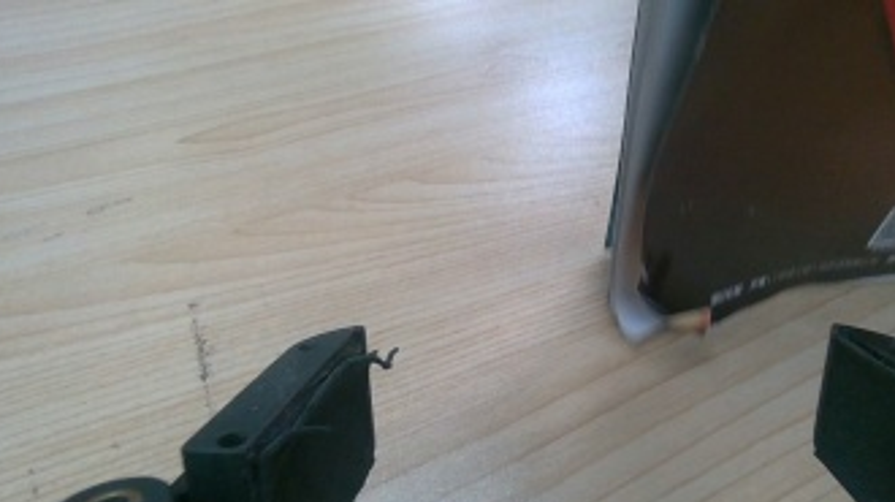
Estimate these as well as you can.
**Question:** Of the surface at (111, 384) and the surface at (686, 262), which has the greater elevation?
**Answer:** It's the surface at (686, 262).

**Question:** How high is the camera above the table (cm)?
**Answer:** The camera is at 15.4 cm.

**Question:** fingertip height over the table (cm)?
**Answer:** I'd estimate 5.7 cm.

